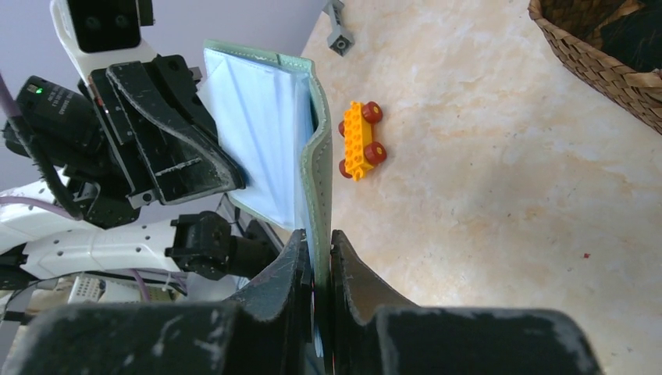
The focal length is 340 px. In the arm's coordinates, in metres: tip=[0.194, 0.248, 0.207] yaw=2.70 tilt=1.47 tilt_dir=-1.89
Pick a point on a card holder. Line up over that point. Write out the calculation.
Card holder: at (316, 155)
Spot straight below the gripper: (516, 303)
Gap right in the image ≈ 0.045 m, ignoring height (the point only appears left of the landing spot because of the viewpoint)
Gap up in the image ≈ -0.002 m
Image right, in the arm's axes = (cos(yaw), sin(yaw)) = (cos(2.70), sin(2.70)) = (-0.904, 0.427)
Image up, in the arm's axes = (-sin(yaw), cos(yaw)) = (-0.427, -0.904)
Move = gap right * image right + gap up * image up = 0.045 * (-0.904, 0.427) + (-0.002) * (-0.427, -0.904) = (-0.040, 0.021) m
Goal = tip + move = (0.194, 0.248) + (-0.040, 0.021) = (0.154, 0.269) m
Length of the move = sqrt((-0.040)^2 + 0.021^2) = 0.045 m
Lined up before the move (within 0.02 m)? 0.045 >= 0.02, so no
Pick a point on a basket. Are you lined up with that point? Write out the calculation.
Basket: at (593, 63)
Spot straight below the gripper: (516, 303)
Gap right in the image ≈ 0.112 m
Gap up in the image ≈ 0.115 m
Image right, in the arm's axes = (cos(yaw), sin(yaw)) = (cos(2.70), sin(2.70)) = (-0.904, 0.427)
Image up, in the arm's axes = (-sin(yaw), cos(yaw)) = (-0.427, -0.904)
Move = gap right * image right + gap up * image up = 0.112 * (-0.904, 0.427) + 0.115 * (-0.427, -0.904) = (-0.150, -0.056) m
Goal = tip + move = (0.194, 0.248) + (-0.150, -0.056) = (0.044, 0.192) m
Length of the move = sqrt((-0.150)^2 + (-0.056)^2) = 0.160 m
Lined up (within 0.02 m)? 0.160 >= 0.02, so no
